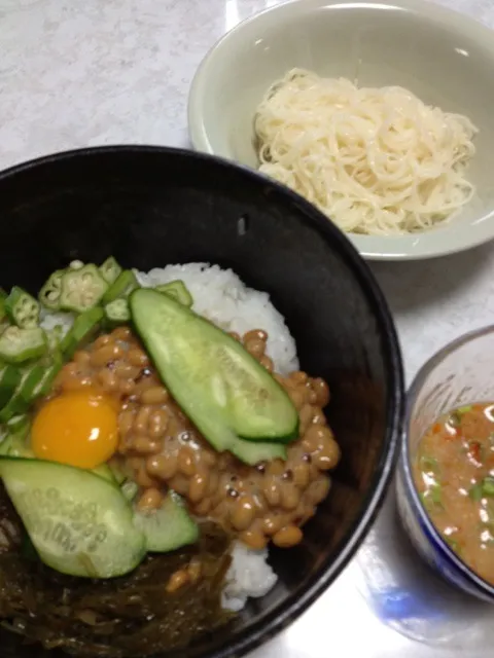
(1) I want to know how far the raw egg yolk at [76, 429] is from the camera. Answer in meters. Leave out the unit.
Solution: 0.397
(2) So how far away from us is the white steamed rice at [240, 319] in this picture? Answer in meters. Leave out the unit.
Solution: 0.445
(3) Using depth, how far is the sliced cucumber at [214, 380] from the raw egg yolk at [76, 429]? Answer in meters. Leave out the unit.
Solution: 0.053
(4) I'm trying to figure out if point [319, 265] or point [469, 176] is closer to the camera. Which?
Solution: point [319, 265]
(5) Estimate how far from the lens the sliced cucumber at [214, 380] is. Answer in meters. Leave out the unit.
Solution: 0.400
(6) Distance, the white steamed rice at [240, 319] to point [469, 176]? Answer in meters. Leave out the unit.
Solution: 0.170
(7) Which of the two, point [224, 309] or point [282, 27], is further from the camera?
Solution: point [282, 27]
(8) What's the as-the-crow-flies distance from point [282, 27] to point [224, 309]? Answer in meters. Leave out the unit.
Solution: 0.170
